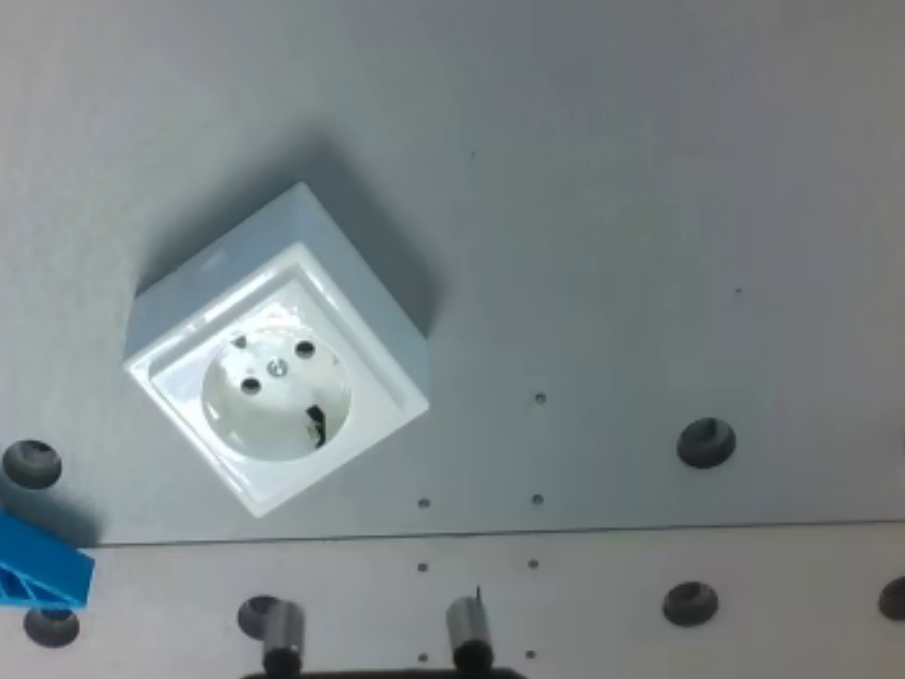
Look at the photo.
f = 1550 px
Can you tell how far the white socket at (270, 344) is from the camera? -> 16.8 in.
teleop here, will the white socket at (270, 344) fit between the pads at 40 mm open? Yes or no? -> No.
